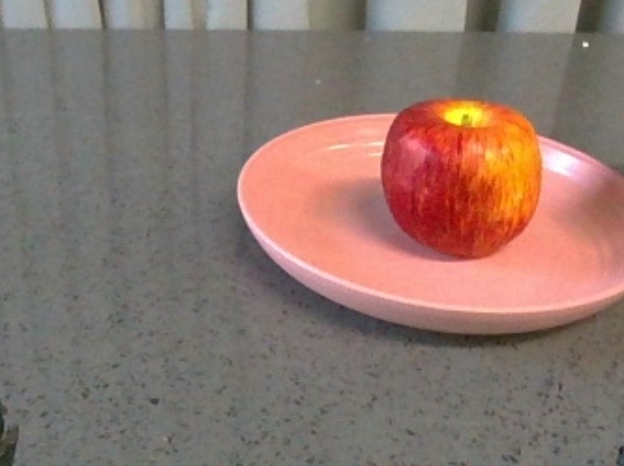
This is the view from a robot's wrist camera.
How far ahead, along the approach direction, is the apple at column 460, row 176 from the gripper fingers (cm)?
Something like 20.3 centimeters.
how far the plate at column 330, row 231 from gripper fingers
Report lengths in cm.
Estimated at 26.8 centimeters.
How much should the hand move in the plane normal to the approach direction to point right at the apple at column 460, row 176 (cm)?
The in-plane displacement from the gripper axis to the apple at column 460, row 176 amounts to 8.5 centimeters to the right and 6.6 centimeters down.
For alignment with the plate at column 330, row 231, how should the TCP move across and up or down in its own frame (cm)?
Shift 3.8 centimeters to the right and 11.4 centimeters down.
